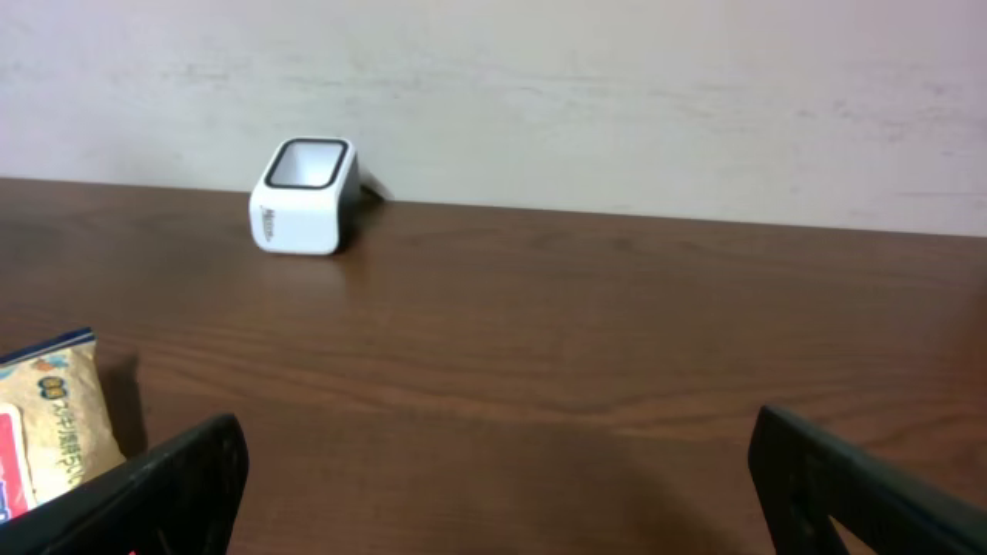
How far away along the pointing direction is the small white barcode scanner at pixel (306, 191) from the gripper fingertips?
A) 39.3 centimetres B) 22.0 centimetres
A)
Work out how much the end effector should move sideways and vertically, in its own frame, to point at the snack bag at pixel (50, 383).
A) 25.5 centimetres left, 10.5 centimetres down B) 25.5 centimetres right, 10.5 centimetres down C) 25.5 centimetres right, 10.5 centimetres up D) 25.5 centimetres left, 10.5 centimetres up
A)
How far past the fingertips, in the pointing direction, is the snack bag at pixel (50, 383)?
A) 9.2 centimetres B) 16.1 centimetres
B)
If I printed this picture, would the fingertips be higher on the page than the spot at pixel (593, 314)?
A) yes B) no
B)
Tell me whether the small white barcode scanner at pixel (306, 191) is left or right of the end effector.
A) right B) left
B)
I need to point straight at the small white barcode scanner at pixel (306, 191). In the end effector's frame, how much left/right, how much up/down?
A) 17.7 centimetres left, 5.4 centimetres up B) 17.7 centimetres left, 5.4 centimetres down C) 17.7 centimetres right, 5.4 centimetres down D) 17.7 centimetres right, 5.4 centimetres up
B)
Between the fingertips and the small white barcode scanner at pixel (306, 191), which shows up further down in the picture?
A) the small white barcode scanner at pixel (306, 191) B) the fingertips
B)
